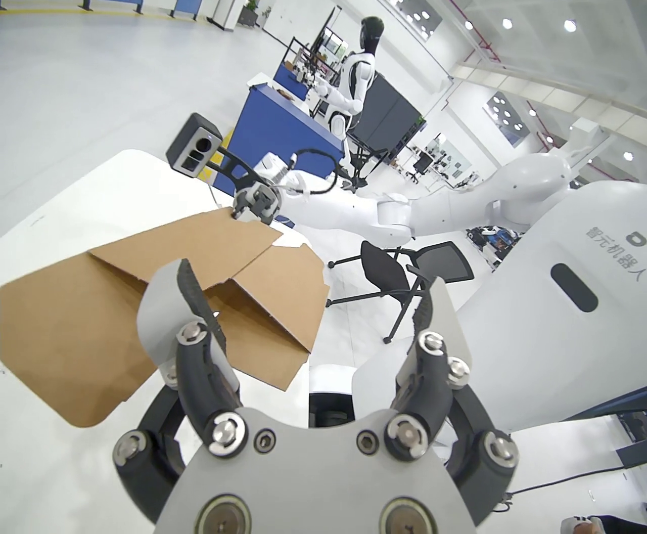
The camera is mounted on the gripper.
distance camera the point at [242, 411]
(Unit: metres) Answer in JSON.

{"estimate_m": 0.06}

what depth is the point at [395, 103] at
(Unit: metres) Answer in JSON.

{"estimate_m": 4.77}

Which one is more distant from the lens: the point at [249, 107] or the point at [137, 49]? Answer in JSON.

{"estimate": "point at [137, 49]"}

